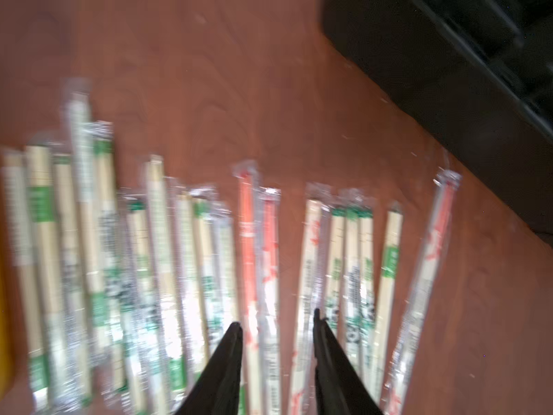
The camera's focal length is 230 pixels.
<question>the camera and point [16, 77] more than 400 millimeters apart?</question>
<answer>no</answer>
<question>Please tell me whether point [122, 239] or point [537, 240] is farther from the camera.</question>
<answer>point [537, 240]</answer>
<question>Work out how far point [485, 221] is from the camera's viewpoint. (Unit: mm)</question>
<answer>223</answer>
<question>Would point [397, 133] be more than 100 millimeters from the camera in this shot?</question>
<answer>yes</answer>
<question>So how far is point [451, 247] from point [485, 221] in mm?</question>
<answer>42</answer>
<question>I'd like the distance from the camera to point [451, 247]. (Unit: mm)</question>
<answer>223</answer>
<question>I'd like the distance from the camera to point [179, 169]. (Unit: mm)</question>
<answer>199</answer>
